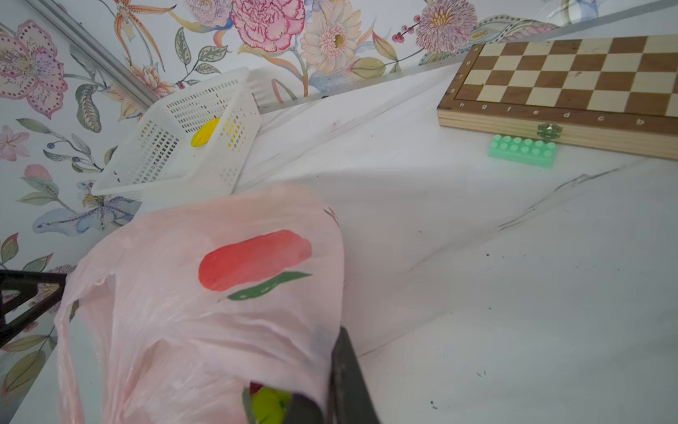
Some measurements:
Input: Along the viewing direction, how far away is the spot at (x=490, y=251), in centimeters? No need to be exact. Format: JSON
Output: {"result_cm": 28}
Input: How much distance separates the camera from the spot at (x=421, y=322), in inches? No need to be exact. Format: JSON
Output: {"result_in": 11}
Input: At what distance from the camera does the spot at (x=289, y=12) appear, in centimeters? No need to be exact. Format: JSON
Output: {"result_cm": 46}
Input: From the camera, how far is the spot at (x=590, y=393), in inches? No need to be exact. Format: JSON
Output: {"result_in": 8}
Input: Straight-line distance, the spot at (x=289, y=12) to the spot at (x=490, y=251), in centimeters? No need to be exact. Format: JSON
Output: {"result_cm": 47}
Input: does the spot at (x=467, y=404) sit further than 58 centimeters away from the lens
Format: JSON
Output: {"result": false}
